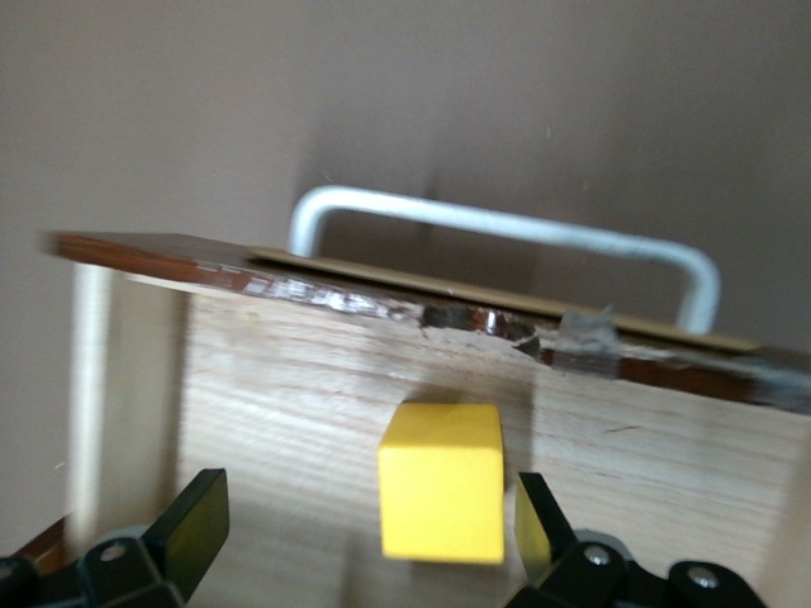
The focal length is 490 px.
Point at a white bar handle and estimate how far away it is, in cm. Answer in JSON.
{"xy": [700, 300], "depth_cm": 18.5}
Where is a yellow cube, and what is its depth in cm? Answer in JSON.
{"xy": [440, 452], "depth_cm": 19.2}
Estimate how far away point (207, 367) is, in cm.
25.7
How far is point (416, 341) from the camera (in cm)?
23.8
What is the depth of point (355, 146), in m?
0.338
